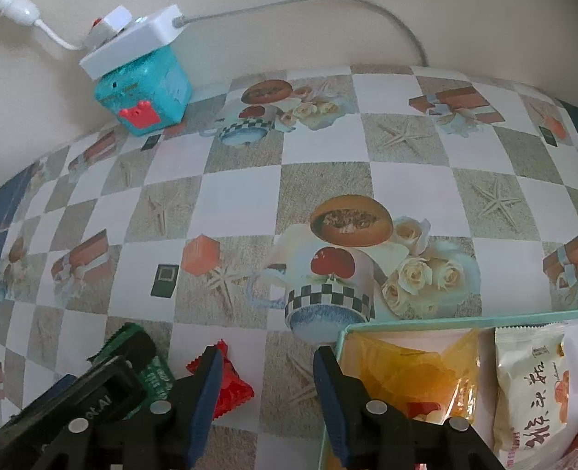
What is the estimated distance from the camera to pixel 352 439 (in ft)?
0.185

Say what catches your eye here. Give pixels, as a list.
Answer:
- clear tray (468,323)
- plain cream wall (31,107)

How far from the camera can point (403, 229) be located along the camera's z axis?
0.174 metres

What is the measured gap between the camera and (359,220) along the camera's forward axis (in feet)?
0.597

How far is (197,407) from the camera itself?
0.218 ft

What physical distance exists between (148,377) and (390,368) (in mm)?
126

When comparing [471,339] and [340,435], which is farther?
[471,339]

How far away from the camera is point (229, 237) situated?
0.193 meters

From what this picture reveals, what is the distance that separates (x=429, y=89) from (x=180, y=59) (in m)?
0.271

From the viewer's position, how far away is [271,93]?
268 mm

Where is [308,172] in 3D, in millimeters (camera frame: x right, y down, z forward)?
(15, -47, 208)

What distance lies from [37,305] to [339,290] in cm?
30.4

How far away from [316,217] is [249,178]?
0.211ft

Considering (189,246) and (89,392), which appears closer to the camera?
(89,392)

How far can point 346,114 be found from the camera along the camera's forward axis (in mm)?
233

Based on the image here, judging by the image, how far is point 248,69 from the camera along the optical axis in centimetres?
29.0

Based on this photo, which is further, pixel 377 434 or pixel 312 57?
pixel 312 57

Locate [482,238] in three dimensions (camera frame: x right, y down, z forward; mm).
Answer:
(132, -3, 160)
